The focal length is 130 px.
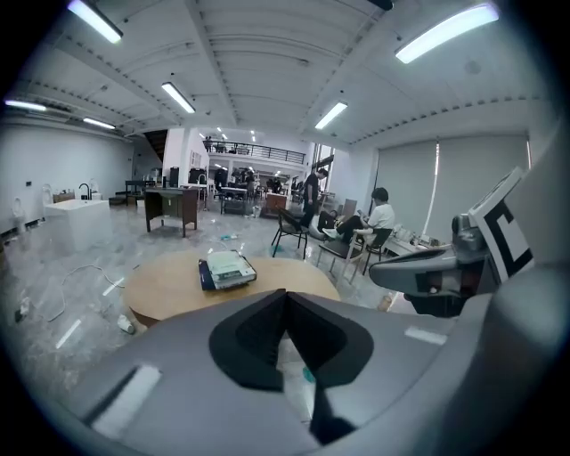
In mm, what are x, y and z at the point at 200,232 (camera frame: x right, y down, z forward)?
(-1502, 135, 2200)

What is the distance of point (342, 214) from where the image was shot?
4.573 metres

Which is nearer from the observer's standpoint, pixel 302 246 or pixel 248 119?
pixel 302 246

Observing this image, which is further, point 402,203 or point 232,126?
point 232,126

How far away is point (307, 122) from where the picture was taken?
3066 mm

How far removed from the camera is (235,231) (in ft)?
8.471

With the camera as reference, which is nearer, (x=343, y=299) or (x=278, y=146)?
(x=343, y=299)

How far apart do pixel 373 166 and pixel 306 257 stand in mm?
3355

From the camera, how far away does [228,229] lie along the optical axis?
260.8 cm

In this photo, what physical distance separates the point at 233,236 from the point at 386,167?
4.096 m

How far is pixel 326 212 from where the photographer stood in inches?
106.37

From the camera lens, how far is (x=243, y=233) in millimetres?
2533

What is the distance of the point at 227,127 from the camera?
10.993 ft

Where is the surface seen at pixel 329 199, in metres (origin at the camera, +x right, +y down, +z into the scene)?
(1.781, -0.999, 5.058)

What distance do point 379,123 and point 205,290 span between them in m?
4.213

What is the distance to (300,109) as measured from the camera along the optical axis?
102.87 inches

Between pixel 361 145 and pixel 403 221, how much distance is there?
8.845ft

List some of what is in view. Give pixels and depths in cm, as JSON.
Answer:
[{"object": "table", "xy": [168, 281], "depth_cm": 47.7}]
